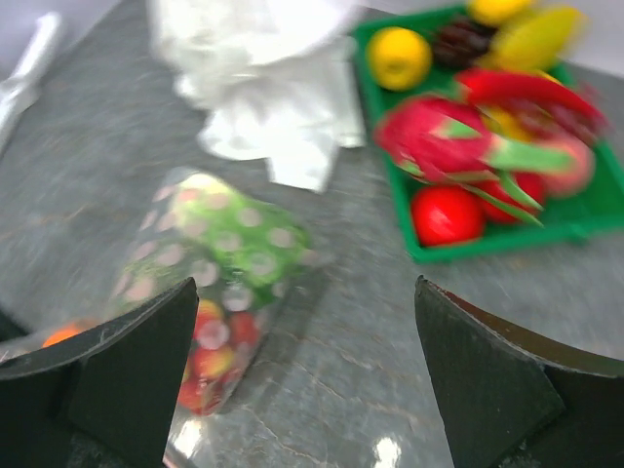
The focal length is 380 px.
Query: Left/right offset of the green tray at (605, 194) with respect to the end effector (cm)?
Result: 33.6 centimeters to the right or so.
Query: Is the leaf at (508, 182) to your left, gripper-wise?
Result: No.
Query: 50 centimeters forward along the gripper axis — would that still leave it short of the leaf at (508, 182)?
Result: No.
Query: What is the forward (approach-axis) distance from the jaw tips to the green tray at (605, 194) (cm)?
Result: 22.7 centimeters in the pointing direction.
